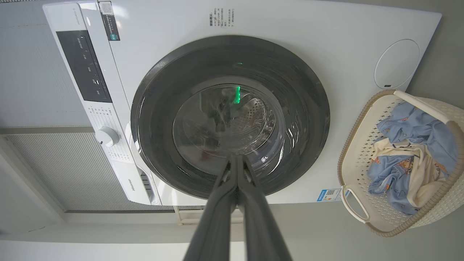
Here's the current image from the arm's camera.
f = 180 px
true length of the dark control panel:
14.6 cm
